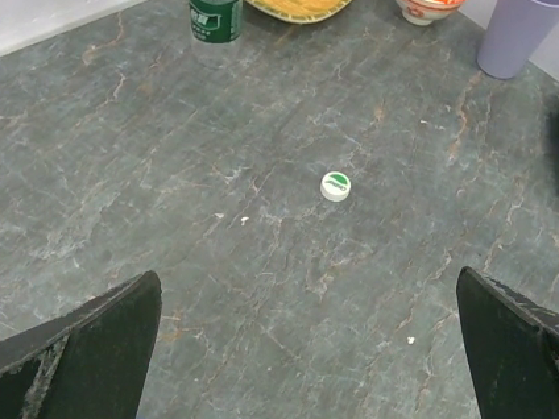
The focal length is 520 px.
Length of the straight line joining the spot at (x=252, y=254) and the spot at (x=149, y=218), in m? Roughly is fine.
0.11 metres
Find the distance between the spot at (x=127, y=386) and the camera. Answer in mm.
124 millimetres
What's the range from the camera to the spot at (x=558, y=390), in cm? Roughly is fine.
9 centimetres
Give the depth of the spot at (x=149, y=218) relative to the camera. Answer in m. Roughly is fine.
0.52 metres
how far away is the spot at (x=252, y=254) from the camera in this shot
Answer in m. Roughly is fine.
0.51 metres
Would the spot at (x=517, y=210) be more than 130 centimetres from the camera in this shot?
no
